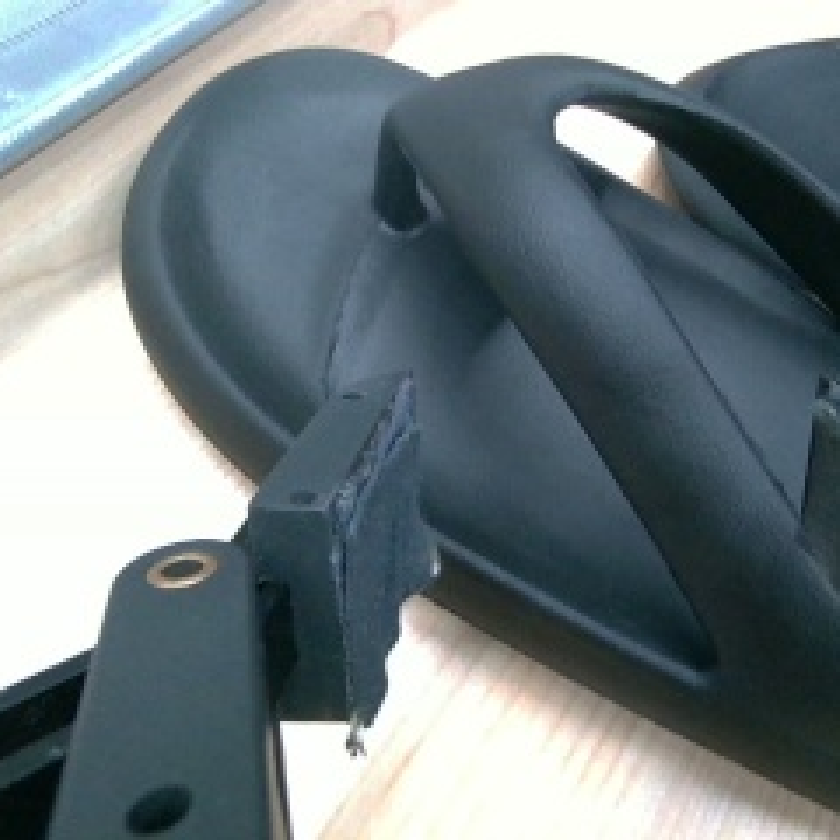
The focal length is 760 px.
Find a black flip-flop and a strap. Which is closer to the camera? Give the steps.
Black flip-flop: pixel (376, 232), depth ≈ 18.0 cm
Strap: pixel (470, 145), depth ≈ 14.2 cm
Compare the depths: 14.2 < 18.0
Closer: strap
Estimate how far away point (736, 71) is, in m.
0.24
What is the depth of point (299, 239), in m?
0.17
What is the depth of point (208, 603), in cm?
6.5
